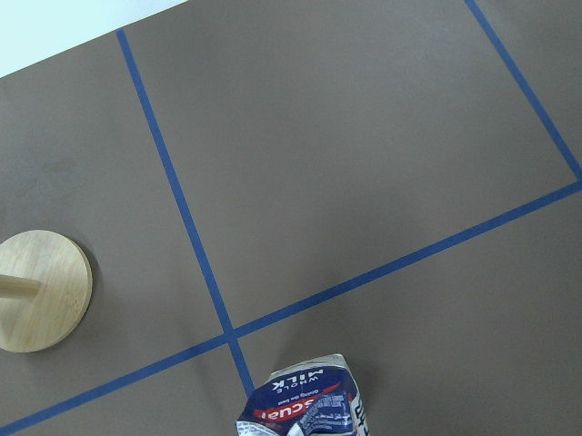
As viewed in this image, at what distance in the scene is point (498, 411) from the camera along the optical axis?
0.394 meters

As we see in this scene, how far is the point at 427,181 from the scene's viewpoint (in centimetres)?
45.0

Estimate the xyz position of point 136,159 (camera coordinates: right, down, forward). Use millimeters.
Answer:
(-175, -69, 480)

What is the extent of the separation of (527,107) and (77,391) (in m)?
0.560

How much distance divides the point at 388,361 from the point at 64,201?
1.276 feet

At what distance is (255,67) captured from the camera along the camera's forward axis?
1.630 ft

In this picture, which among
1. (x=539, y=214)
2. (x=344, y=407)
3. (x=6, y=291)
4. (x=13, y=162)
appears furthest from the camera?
(x=13, y=162)

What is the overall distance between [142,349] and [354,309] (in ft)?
0.717

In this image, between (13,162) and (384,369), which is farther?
(13,162)

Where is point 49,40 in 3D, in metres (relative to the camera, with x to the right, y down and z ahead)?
(-0.304, -0.227, 0.529)

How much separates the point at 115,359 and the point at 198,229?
156 mm

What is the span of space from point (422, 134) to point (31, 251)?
1.438ft

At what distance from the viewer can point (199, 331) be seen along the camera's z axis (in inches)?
16.93

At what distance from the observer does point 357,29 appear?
50.0 centimetres

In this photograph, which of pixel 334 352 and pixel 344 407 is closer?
pixel 344 407

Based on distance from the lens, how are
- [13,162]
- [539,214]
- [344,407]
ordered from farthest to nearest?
[13,162] > [539,214] > [344,407]

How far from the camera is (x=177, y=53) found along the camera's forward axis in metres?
0.509

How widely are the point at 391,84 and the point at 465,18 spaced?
122mm

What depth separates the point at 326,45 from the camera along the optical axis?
1.631ft

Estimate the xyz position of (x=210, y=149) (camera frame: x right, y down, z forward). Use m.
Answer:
(-0.091, -0.080, 0.477)

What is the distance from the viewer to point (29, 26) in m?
0.536

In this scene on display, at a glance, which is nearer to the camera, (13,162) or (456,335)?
(456,335)

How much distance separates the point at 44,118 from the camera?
1.644 feet
